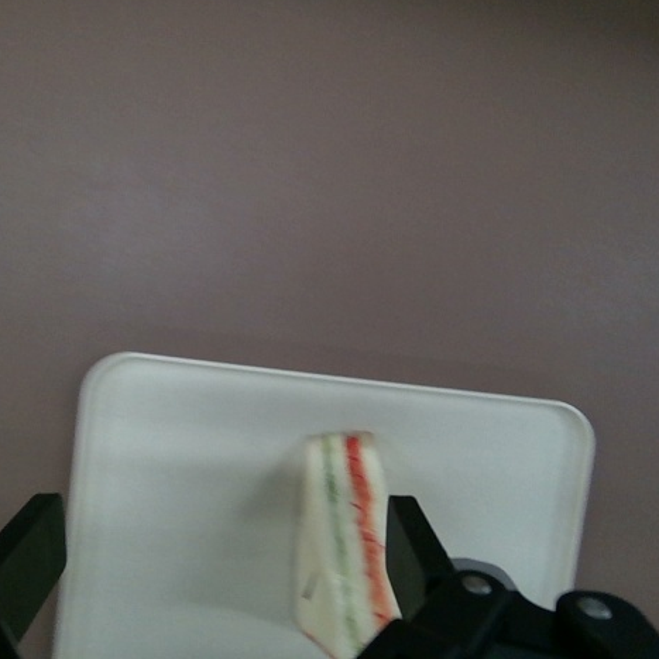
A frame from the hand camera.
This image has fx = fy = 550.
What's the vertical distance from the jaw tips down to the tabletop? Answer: The tips are 9.2 in up.
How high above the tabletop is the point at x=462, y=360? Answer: Its height is 0.0 in.
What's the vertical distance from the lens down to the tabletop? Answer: It's 15.6 in up.
